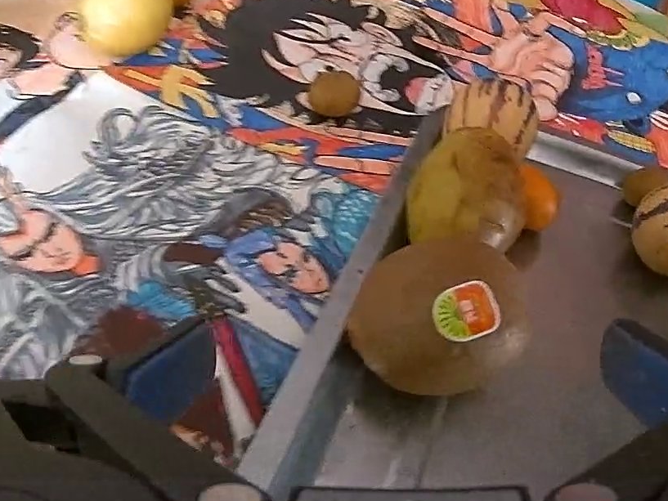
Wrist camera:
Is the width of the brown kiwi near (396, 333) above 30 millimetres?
yes

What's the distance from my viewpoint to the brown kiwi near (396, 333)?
Roughly 185 millimetres.

